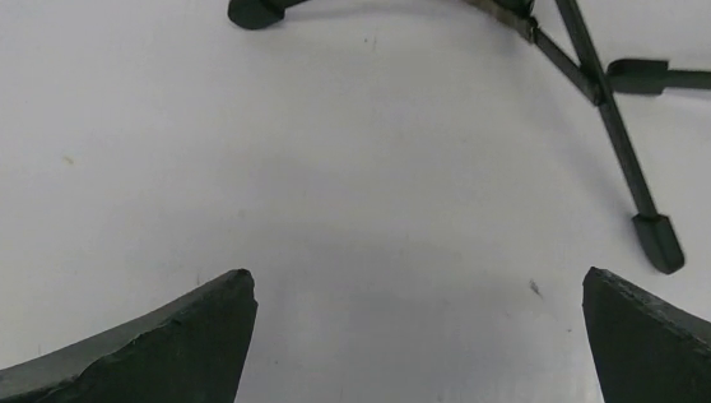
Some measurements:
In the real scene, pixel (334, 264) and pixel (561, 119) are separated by 10.6cm, point to point.
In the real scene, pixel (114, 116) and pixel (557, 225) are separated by 19.5cm, point to point.
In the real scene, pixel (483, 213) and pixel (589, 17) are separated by 9.7cm, point to point.
